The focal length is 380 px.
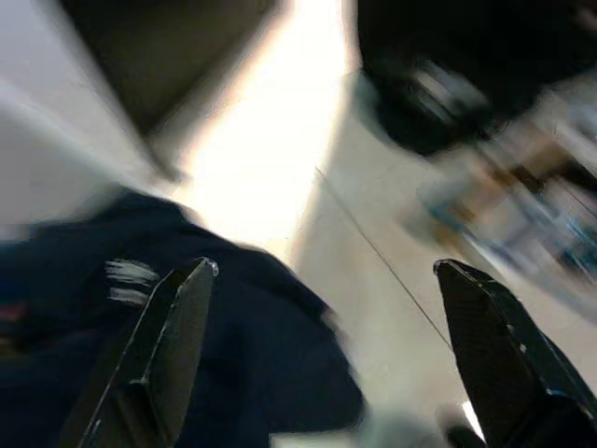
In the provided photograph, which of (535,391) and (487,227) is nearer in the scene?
(535,391)

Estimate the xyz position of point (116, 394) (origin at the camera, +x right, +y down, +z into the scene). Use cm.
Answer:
(-3.1, 3.0, 6.4)

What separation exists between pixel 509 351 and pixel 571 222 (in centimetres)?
109.5

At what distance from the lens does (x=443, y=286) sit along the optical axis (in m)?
0.108

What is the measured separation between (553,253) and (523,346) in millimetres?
1033

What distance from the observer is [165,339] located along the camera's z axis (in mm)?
74

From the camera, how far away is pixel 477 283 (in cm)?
9.0

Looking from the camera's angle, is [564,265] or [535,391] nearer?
[535,391]

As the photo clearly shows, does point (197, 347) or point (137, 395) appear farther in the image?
point (197, 347)

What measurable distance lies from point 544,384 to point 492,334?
16mm

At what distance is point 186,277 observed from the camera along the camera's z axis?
0.305ft

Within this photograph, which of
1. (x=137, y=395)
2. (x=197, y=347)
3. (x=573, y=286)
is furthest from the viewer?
(x=573, y=286)

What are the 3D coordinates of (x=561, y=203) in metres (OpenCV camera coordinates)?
(0.680, -0.043, 0.980)

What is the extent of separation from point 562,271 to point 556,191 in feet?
0.675

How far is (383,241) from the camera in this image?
102.6 cm

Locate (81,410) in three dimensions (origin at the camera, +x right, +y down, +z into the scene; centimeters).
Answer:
(-3.6, 3.1, 6.1)

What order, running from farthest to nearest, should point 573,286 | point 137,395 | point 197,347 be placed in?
point 573,286
point 197,347
point 137,395

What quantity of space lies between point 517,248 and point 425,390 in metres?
0.412

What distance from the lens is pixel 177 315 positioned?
3.19 inches

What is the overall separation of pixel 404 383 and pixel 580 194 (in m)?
0.686

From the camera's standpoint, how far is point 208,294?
0.106 metres

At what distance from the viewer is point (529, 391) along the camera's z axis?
0.222 ft

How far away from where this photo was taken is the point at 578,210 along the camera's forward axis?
0.981 metres
